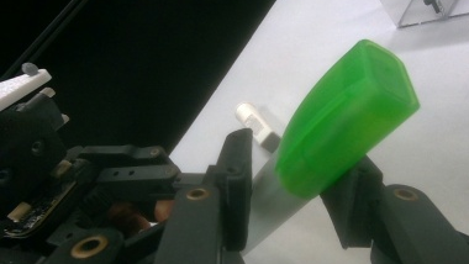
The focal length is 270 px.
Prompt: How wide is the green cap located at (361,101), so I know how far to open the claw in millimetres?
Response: 21 mm

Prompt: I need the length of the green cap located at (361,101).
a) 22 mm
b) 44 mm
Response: b

